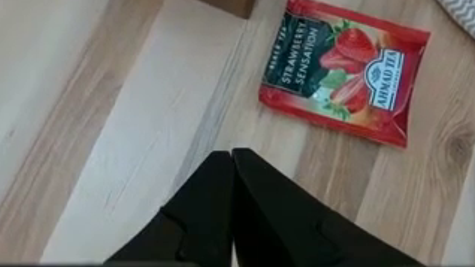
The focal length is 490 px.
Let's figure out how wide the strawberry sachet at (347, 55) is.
roughly 7.2 centimeters
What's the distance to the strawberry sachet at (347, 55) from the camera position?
roughly 24.7 centimeters
